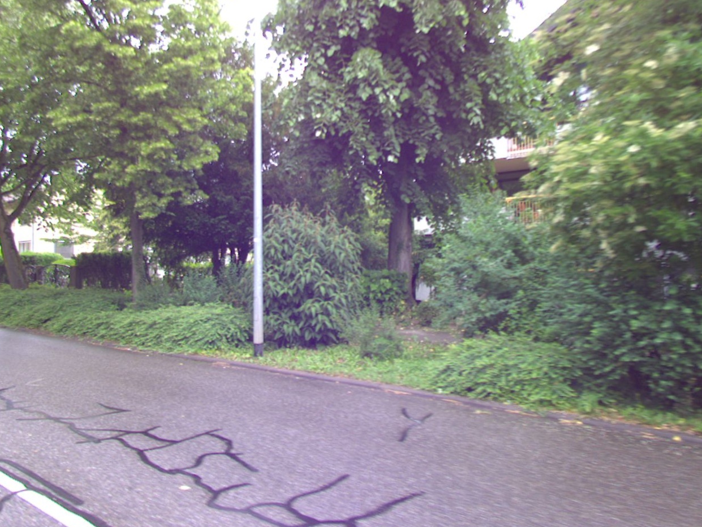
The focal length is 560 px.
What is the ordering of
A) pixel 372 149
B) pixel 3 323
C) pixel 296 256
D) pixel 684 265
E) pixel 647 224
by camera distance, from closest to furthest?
pixel 647 224, pixel 684 265, pixel 296 256, pixel 372 149, pixel 3 323

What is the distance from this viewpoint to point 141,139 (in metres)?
13.0

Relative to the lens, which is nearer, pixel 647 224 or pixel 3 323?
pixel 647 224

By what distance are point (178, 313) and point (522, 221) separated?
6.88 m

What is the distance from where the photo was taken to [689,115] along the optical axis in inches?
223

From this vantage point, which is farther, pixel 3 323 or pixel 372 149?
pixel 3 323

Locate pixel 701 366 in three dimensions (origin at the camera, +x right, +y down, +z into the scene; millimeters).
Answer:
(3413, 980, 5886)

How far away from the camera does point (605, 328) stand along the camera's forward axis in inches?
245

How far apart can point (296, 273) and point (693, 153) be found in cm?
657

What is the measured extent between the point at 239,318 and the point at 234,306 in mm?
2334

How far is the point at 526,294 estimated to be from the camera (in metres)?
8.00

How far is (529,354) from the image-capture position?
7122 mm

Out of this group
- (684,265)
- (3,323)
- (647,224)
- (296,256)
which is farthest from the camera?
(3,323)

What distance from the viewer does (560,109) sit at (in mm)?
6671

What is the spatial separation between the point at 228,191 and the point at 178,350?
779 cm

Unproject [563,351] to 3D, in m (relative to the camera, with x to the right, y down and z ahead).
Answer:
(2.52, 1.02, 7.07)

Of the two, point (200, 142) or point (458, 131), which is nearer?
point (200, 142)

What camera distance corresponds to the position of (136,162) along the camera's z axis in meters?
11.2

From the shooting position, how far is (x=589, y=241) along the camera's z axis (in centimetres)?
676

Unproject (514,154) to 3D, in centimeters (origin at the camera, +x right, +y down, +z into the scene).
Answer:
(620, -406, 2225)

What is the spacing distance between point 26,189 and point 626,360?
73.2 feet

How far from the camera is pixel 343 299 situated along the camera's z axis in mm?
10315

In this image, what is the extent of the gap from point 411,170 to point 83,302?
29.3 feet
